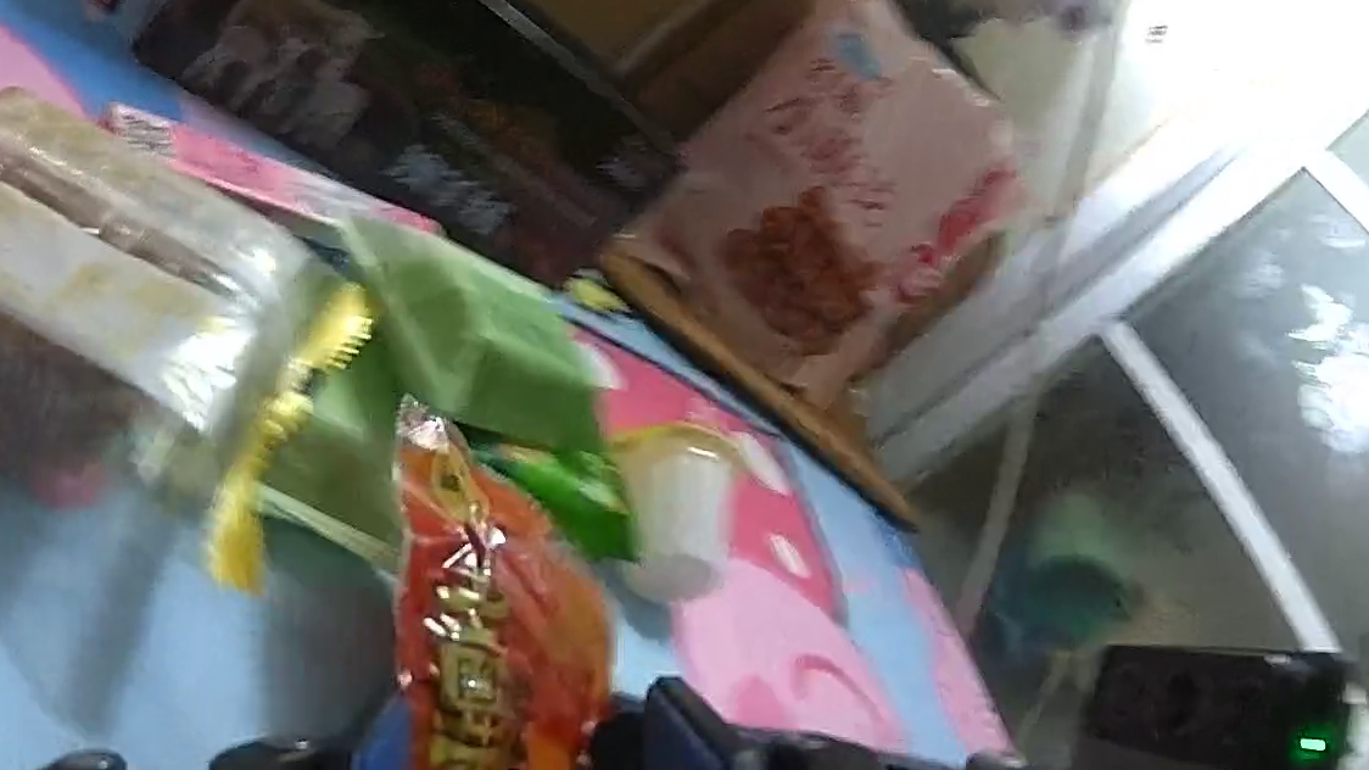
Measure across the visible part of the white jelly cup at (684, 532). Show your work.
Physical span: about 5.5 cm
Edge pixels: (676, 423), (689, 600)
Span in the image = sqrt((689 - 676)^2 + (600 - 423)^2) = 177 px
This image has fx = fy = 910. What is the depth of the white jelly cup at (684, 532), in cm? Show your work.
Distance = focal length * physical span / span in the image = 910 * 5.5 / 177 = 28.3 cm
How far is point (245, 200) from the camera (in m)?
0.203
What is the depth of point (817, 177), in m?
0.477
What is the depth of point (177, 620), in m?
0.147
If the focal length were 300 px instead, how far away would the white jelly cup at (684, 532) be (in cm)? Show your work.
Distance = focal length * physical span / span in the image = 300 * 5.5 / 177 = 9.3 cm
